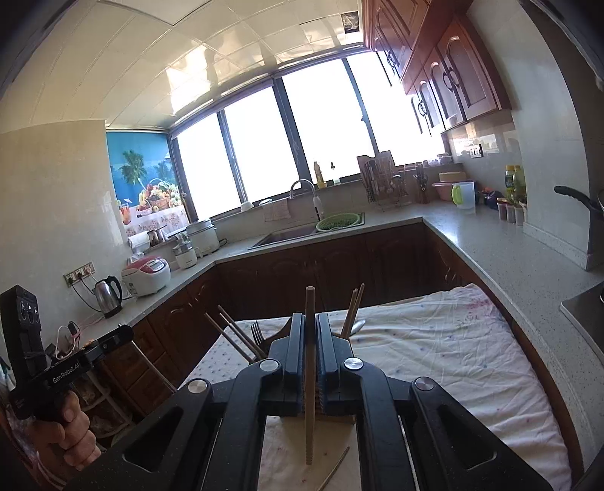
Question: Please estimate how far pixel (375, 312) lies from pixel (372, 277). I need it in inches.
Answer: ~32.7 in

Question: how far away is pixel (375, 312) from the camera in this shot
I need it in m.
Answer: ~0.578 m

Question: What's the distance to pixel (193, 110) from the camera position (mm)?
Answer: ~1901 mm

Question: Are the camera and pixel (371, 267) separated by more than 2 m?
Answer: no

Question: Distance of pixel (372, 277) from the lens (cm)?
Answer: ~137.9 cm

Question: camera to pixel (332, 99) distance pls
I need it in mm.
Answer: ~1690 mm

